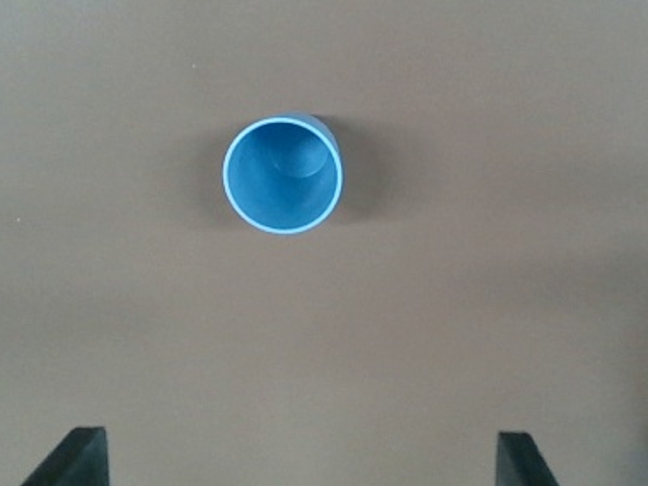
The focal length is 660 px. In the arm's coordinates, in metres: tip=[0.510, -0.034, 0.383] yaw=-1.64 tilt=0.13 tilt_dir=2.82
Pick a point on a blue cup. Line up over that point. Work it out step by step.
Blue cup: pixel (282, 166)
Spot straight below the gripper: (349, 167)
Gap right in the image ~ -0.055 m
Gap up in the image ~ 0.001 m
Image right, in the arm's axes = (cos(yaw), sin(yaw)) = (cos(-1.64), sin(-1.64)) = (-0.069, -0.998)
Image up, in the arm's axes = (-sin(yaw), cos(yaw)) = (0.998, -0.069)
Move = gap right * image right + gap up * image up = -0.055 * (-0.069, -0.998) + 0.001 * (0.998, -0.069) = (0.005, 0.055) m
New position = tip + move = (0.510, -0.034) + (0.005, 0.055) = (0.515, 0.021) m
Distance to move = sqrt(0.005**2 + 0.055**2) = 0.055 m
Lined up already (within 0.02 m)? 0.055 >= 0.02, so no
